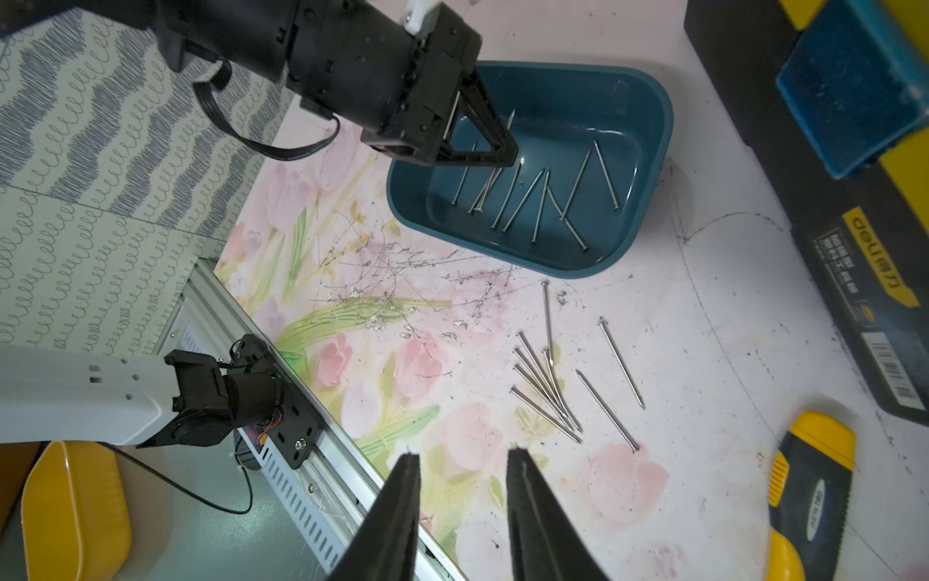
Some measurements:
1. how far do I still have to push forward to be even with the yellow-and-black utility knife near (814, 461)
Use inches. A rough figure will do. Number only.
3
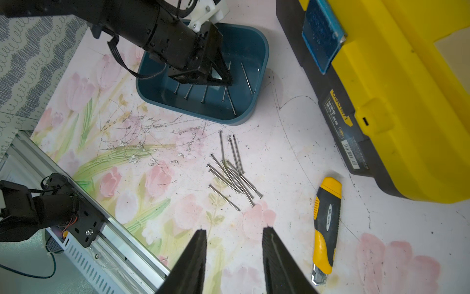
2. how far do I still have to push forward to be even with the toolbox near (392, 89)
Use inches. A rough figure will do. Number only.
3
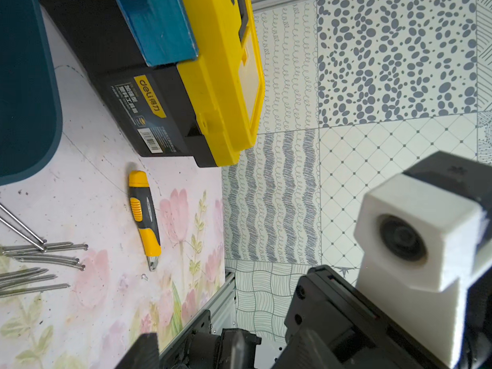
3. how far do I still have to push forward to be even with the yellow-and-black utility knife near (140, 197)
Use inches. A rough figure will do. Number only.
11
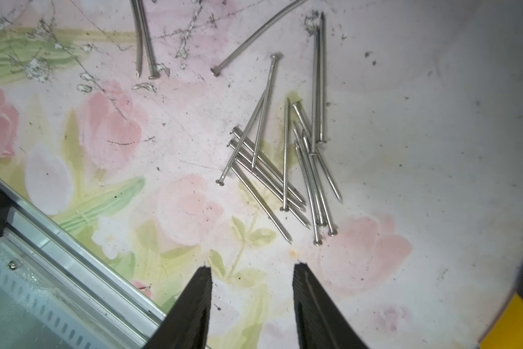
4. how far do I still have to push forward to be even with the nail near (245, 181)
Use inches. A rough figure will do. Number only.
3
